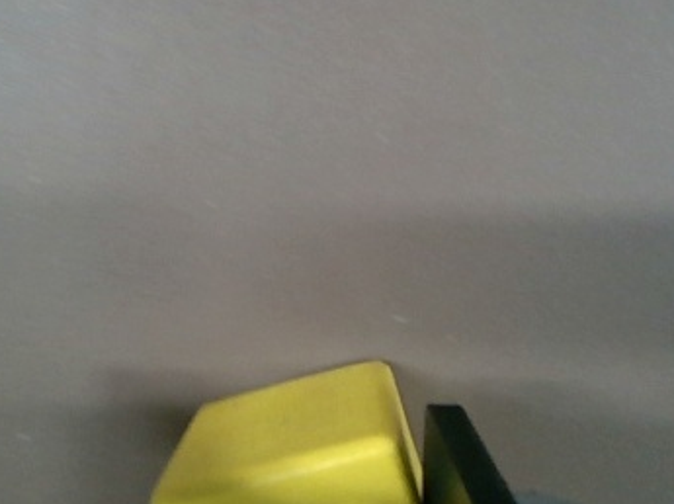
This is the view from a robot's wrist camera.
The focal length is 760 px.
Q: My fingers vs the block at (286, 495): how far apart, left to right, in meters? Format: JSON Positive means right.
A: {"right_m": 0.016}
